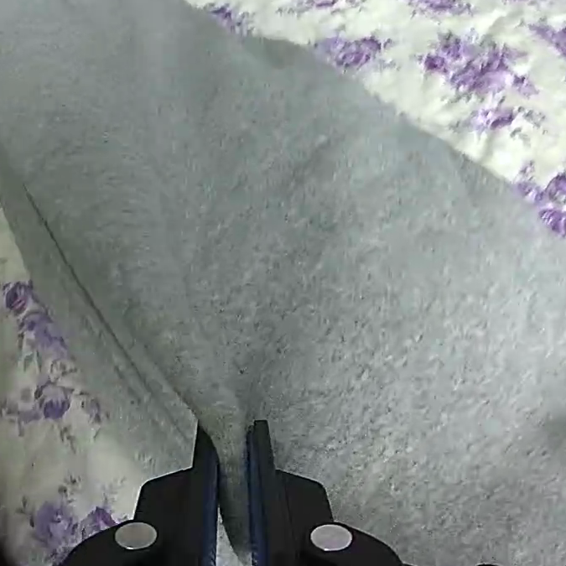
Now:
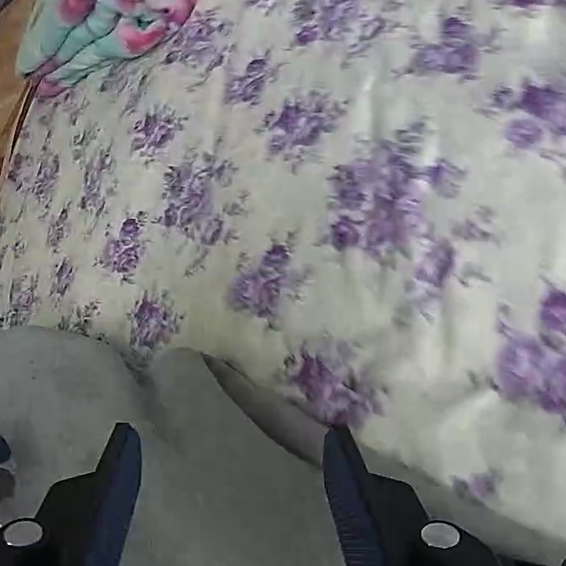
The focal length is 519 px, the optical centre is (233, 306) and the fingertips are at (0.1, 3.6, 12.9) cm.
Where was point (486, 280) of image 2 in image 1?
[526, 144]
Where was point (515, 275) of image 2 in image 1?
[545, 153]
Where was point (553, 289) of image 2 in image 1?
out of view
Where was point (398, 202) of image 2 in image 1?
[487, 74]
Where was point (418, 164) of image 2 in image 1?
[510, 67]
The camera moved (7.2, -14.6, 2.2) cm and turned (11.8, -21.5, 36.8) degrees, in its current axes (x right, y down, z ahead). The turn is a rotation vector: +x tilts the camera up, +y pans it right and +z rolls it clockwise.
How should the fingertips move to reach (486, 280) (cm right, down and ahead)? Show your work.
Same point in image 1: (526, 144)
Lens distortion: too large to triangulate
Depth ≈ 18.6 cm
Right of the camera ≈ 9.9 cm
Down from the camera ≈ -1.0 cm
From the fingertips = (right, down, depth) - fingertips = (9.9, -1.0, 18.6) - (0.1, 3.6, 12.9) = (9.8, -4.6, 5.7) cm
Would the fingertips close on that exact spot? no
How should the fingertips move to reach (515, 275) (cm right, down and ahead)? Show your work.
Same point in image 1: (545, 153)
Lens distortion: too large to triangulate
Depth ≈ 17.7 cm
Right of the camera ≈ 10.8 cm
Down from the camera ≈ -1.2 cm
From the fingertips = (right, down, depth) - fingertips = (10.8, -1.2, 17.7) - (0.1, 3.6, 12.9) = (10.7, -4.8, 4.8) cm
Would the fingertips close on that exact spot? no
